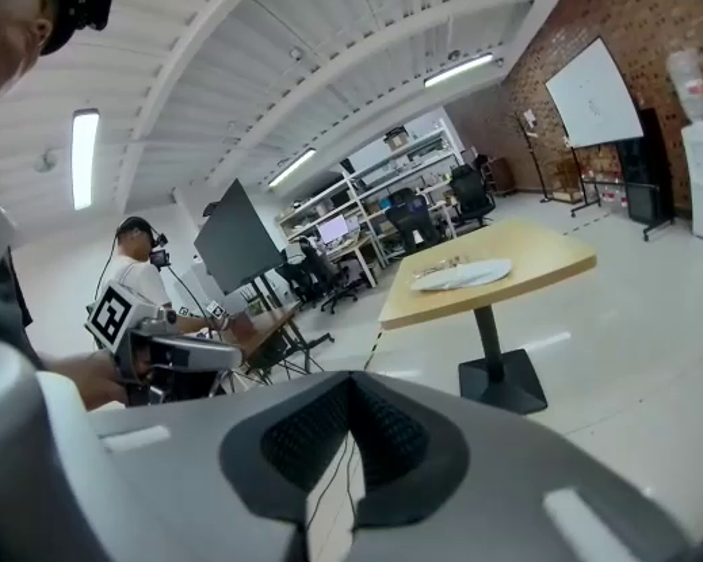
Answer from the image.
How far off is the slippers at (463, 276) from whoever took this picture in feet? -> 1.7
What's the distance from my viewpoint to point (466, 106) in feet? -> 13.9
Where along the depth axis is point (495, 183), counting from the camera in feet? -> 14.1
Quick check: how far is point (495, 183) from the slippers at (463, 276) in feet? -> 18.6
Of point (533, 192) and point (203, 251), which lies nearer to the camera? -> point (203, 251)
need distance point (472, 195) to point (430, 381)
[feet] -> 9.3
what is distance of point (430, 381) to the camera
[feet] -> 3.8
